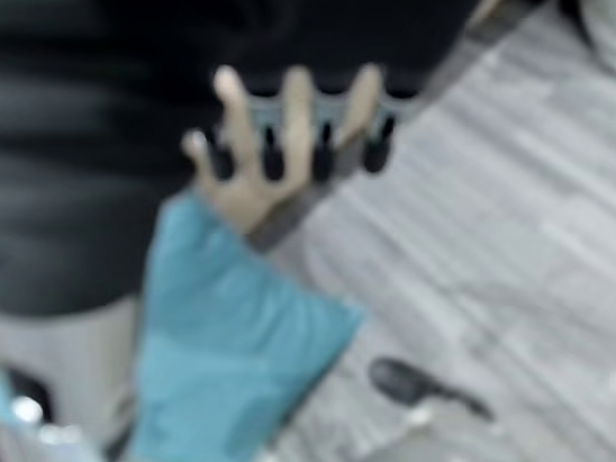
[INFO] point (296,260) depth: 27.8 in.
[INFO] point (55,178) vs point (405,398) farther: Point (405,398).
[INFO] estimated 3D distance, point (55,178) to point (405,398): 22.1 in.
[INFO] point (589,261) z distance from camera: 23.0 in.
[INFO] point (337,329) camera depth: 21.2 in.
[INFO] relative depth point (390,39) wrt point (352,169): -26.2 in.
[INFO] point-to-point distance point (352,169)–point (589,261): 17.2 in.
